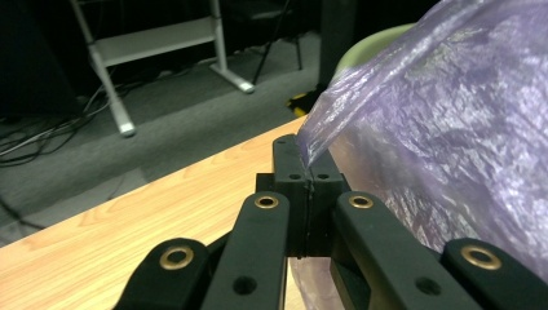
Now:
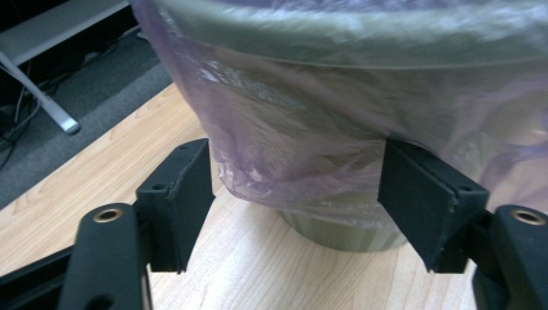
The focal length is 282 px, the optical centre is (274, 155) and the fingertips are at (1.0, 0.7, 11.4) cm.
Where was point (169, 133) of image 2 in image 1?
[241, 191]
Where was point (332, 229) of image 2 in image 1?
out of view
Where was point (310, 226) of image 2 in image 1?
out of view
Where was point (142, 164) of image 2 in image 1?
[210, 215]
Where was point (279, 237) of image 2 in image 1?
out of view
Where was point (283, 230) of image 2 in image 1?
out of view
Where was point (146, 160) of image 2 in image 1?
[215, 212]
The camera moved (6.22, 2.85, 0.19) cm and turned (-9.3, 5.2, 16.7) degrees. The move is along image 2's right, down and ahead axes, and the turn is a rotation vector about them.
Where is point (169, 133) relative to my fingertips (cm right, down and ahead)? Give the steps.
In image 1: (241, 191)
Lens distortion: small
Corrected for the turn = (241, 191) rotated by (9.3, -5.2, -16.7) degrees = (221, 158)
Parallax in x = 221 - 169 = 52 px
Pixels from centre = 221 - 274 = -53 px
Depth = (focal length * move right - pixels from centre * move ahead) / parallax = (282 * 6.22 - (-53) * 0.19) / 52 = (1754.04 - (-10.07)) / 52 = 1764.11 / 52 = 33.9 cm
Right of the camera = (x - centre x) * depth / focal length = (169 - 274) * 33.9 / 282 = -12.6 cm
Down from the camera = (y - centre y) * depth / focal length = (133 - 155) * 33.9 / 282 = -2.6 cm
Offset = (right, down, depth) - fingertips = (-12.6, -2.6, 33.9) - (1.0, 0.7, 11.4) = (-13.6, -3.3, 22.5) cm
Would the fingertips close on that exact spot? no
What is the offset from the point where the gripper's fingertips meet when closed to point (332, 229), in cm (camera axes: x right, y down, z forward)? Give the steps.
In image 1: out of view, so can't triangulate
Depth by eye ≈ 20.8 cm
Right of the camera = (x - centre x) * depth / focal length = (332 - 274) * 20.8 / 282 = 4.3 cm
Down from the camera = (y - centre y) * depth / focal length = (229 - 155) * 20.8 / 282 = 5.5 cm
Offset = (right, down, depth) - fingertips = (4.3, 5.5, 20.8) - (1.0, 0.7, 11.4) = (3.3, 4.8, 9.4) cm
Would the fingertips close on that exact spot? no
